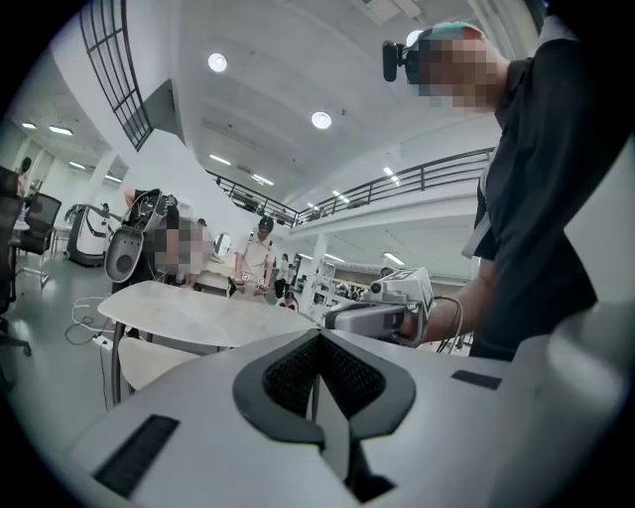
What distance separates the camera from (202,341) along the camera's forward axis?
42.3cm

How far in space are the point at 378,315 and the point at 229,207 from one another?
15.350 ft

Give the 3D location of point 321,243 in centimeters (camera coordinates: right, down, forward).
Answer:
(11.7, -32.5, 445.0)

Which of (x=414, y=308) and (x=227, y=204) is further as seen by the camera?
(x=227, y=204)

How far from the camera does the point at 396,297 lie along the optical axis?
204mm

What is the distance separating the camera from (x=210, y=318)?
2.049 feet

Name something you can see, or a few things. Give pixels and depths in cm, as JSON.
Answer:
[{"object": "table", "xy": [190, 314], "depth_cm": 57.2}]

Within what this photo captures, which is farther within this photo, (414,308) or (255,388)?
(414,308)

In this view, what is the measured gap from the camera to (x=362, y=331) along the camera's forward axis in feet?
0.494

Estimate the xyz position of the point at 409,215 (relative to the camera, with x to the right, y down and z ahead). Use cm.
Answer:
(159.6, -67.8, 234.3)

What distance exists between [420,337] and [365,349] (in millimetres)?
161

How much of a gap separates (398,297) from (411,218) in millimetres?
2670

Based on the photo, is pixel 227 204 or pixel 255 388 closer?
pixel 255 388

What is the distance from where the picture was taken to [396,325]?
0.560 ft

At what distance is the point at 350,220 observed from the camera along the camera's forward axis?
359.8 cm

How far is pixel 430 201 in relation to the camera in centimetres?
204.7

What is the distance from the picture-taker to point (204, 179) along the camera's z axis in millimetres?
3299

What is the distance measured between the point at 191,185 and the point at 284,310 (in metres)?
4.226
